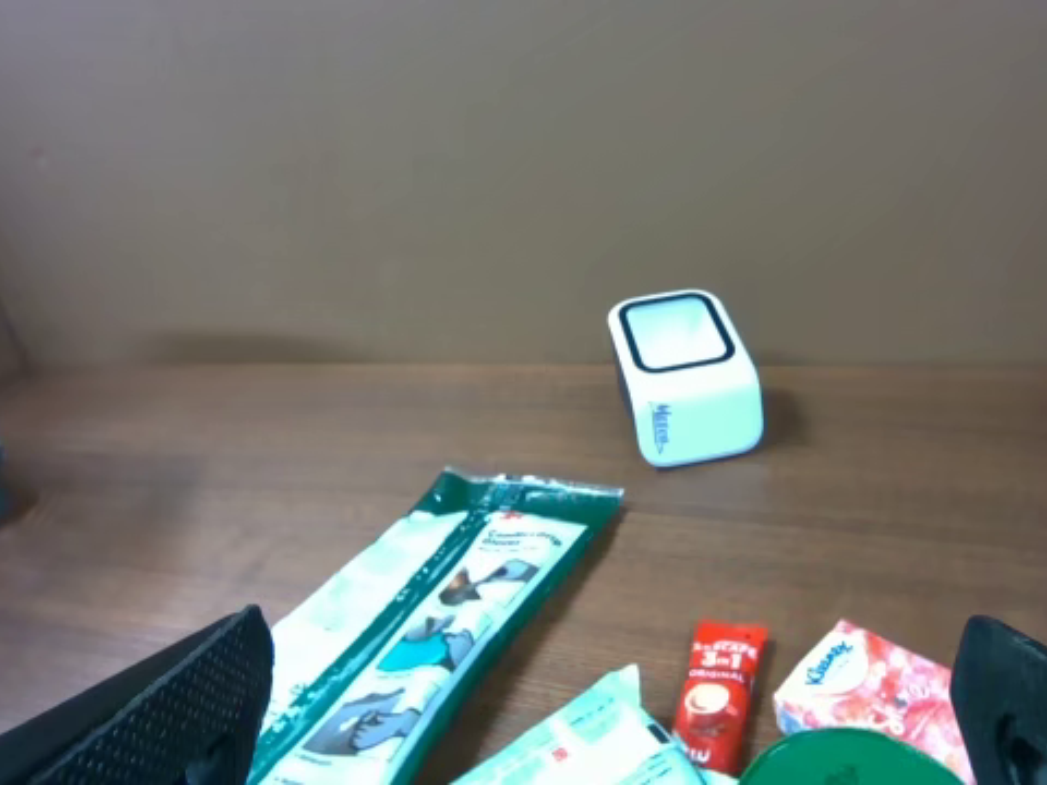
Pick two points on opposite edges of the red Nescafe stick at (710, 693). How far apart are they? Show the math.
Real size: about 2.7 cm
Endpoints: (684, 688), (748, 701)
Apparent size = sqrt((748 - 684)^2 + (701 - 688)^2) = 65 px
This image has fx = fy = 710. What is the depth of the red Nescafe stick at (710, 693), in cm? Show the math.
Distance from the camera = focal length * real size / apparent size = 710 * 2.7 / 65 = 29.5 cm
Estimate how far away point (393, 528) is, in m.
0.448
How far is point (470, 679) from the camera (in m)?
0.315
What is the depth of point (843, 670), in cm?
29.2
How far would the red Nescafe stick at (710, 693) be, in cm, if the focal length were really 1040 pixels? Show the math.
Distance from the camera = focal length * real size / apparent size = 1040 * 2.7 / 65 = 43.2 cm
